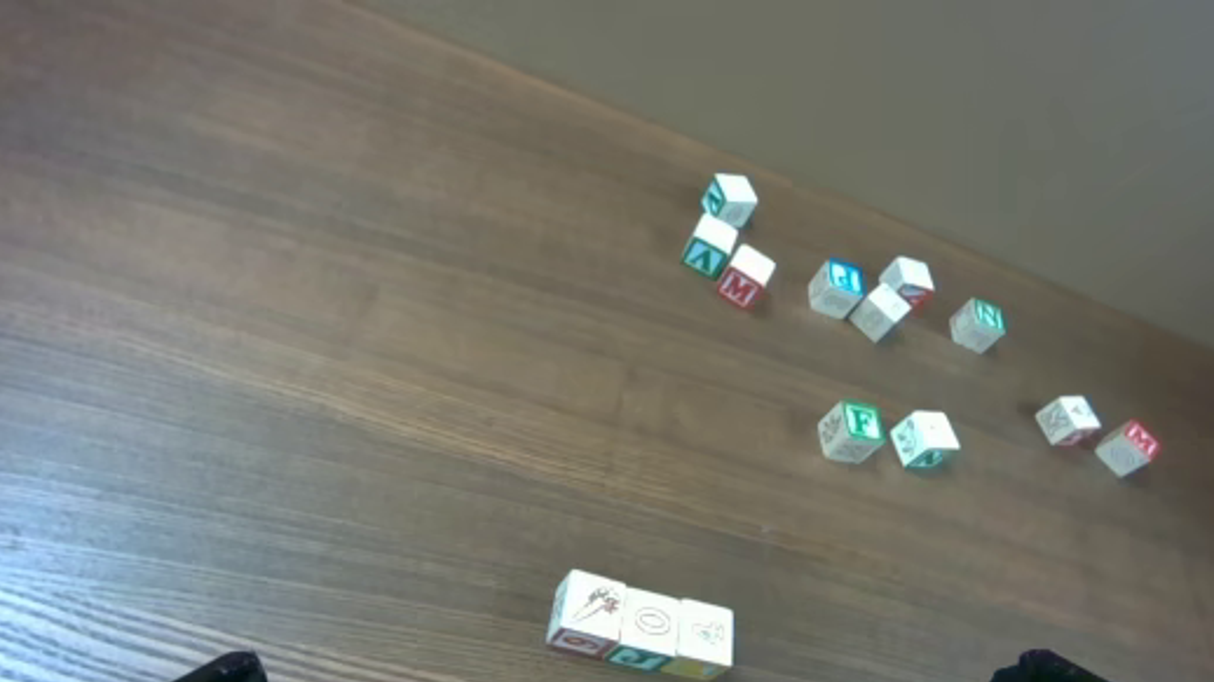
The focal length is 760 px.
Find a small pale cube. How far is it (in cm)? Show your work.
Position in the image: (854, 441)
Opposite edges: (819, 432), (882, 432)
Apparent size = 882 - 819 = 63 px
Actual size ≈ 4.1 cm
Depth = focal length * actual size / apparent size = 760 * 4.1 / 63 = 49.5 cm
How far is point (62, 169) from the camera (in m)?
0.425
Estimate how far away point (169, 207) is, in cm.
43.7
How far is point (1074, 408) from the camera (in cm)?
60.6
